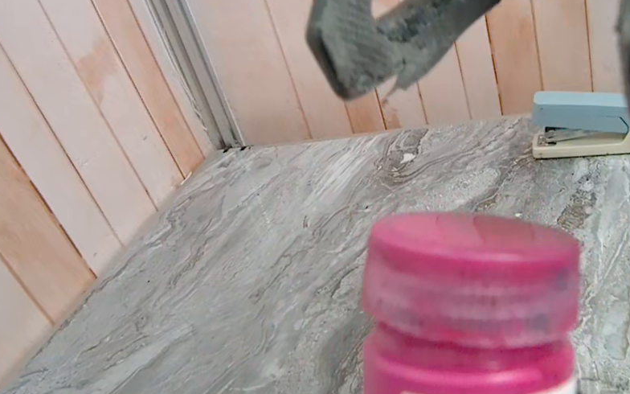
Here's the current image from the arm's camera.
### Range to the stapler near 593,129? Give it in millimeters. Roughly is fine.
511

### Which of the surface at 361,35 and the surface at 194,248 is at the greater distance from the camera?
surface at 194,248

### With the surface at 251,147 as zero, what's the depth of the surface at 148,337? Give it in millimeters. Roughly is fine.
-305

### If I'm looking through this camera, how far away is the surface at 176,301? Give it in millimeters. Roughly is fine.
607

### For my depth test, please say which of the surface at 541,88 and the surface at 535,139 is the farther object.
surface at 541,88

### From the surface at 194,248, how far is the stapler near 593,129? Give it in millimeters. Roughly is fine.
453

